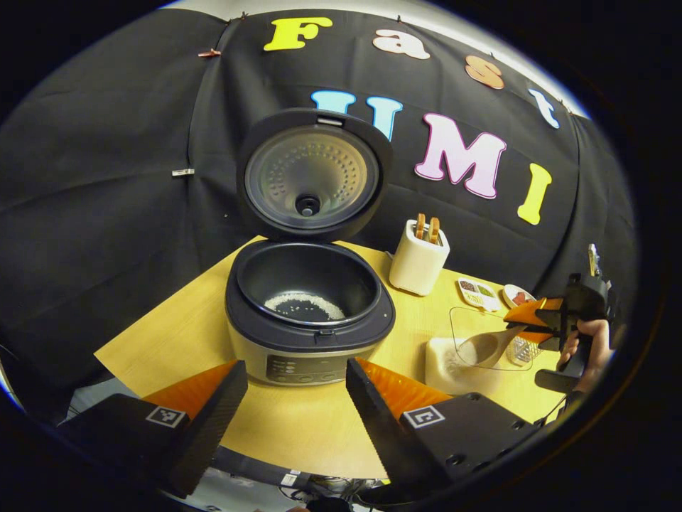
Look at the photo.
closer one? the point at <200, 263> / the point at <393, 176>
The point at <393, 176>

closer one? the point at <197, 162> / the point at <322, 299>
The point at <322, 299>

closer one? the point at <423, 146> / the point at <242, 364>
The point at <242, 364>

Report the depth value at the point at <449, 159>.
~0.704 metres

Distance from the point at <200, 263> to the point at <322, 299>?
~0.828 metres

